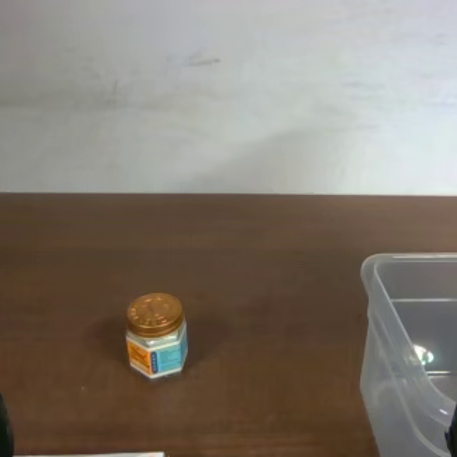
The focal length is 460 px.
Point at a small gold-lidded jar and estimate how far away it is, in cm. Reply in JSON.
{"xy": [157, 324], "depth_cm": 31.8}
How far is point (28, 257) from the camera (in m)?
0.484
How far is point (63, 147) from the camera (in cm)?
60.5
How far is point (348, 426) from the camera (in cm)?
30.1
